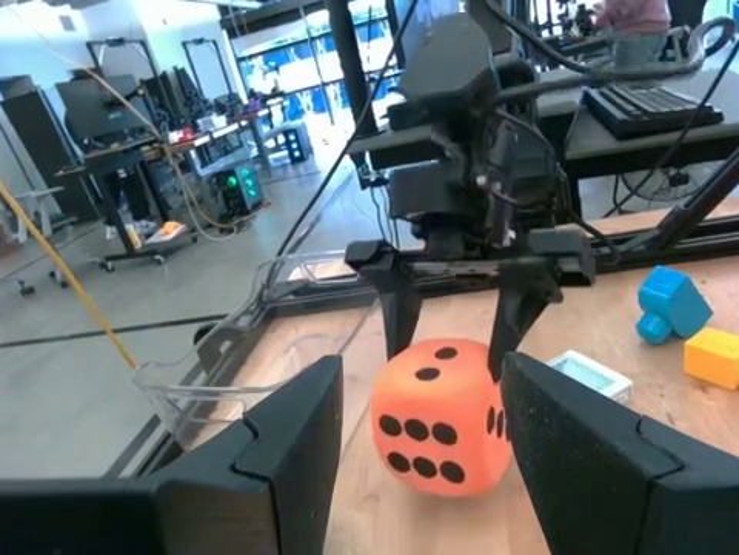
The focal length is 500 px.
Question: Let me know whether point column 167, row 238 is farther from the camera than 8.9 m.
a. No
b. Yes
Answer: a

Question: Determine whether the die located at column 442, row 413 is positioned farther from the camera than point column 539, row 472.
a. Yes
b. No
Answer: a

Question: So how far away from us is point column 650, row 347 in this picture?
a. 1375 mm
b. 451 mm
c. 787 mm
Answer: b

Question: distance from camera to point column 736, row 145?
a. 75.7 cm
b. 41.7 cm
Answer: a

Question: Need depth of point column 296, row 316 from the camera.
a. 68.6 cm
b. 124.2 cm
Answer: a

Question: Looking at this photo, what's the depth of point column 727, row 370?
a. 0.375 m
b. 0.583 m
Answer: a

